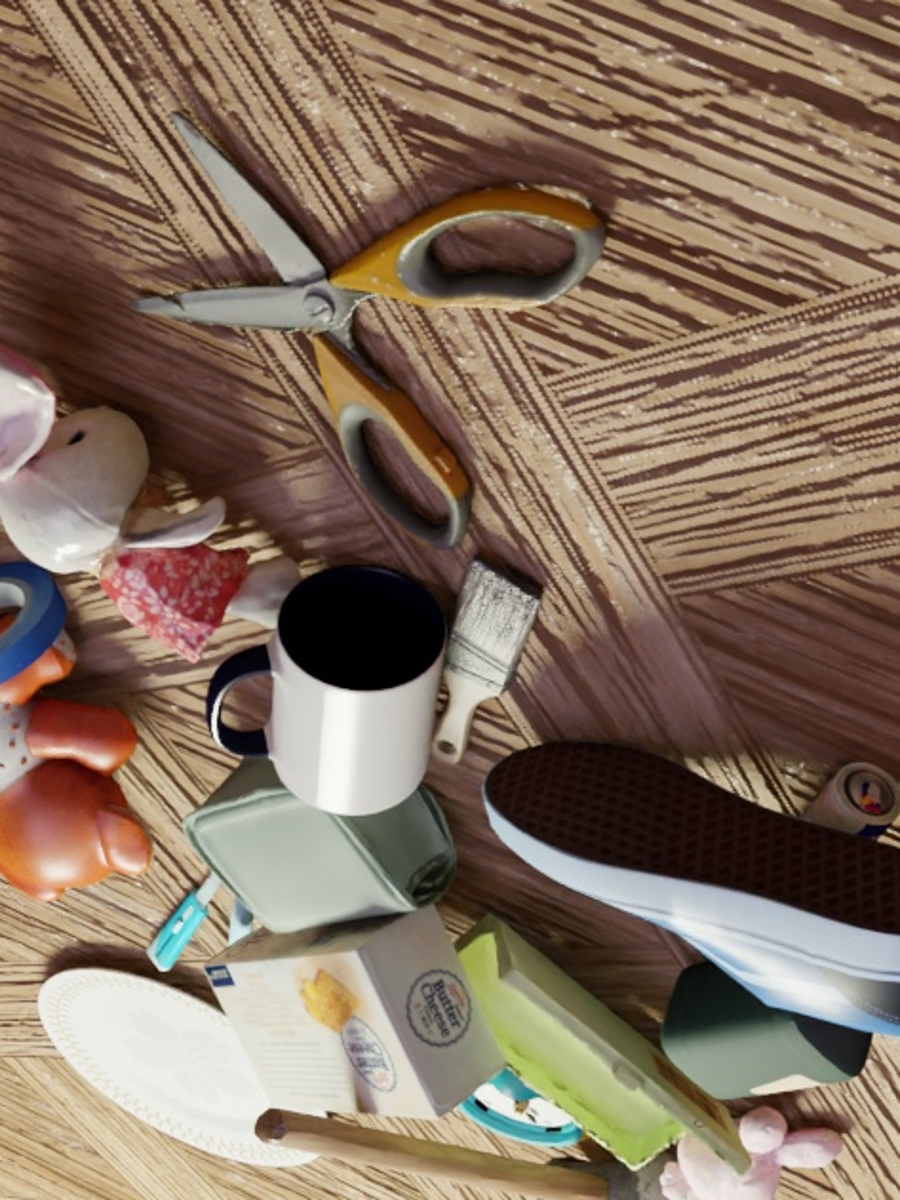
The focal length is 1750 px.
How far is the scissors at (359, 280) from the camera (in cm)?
71.6
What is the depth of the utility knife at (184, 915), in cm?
113.5
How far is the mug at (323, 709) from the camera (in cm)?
83.5
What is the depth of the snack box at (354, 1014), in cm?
101.8
